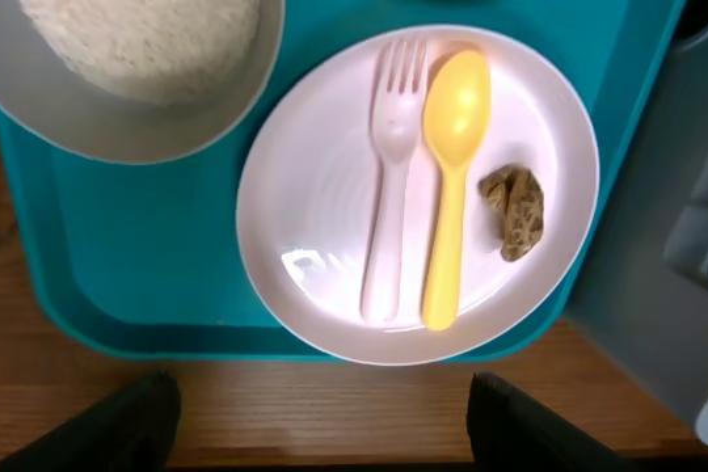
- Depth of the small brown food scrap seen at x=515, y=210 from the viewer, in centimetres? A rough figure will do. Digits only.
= 22
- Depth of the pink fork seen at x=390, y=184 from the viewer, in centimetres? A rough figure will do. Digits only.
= 23
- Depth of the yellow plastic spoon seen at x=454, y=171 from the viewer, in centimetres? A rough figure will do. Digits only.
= 22
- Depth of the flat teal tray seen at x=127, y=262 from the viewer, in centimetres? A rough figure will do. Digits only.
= 24
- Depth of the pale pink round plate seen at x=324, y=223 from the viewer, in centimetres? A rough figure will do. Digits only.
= 23
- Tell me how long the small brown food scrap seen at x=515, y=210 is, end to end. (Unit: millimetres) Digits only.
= 45
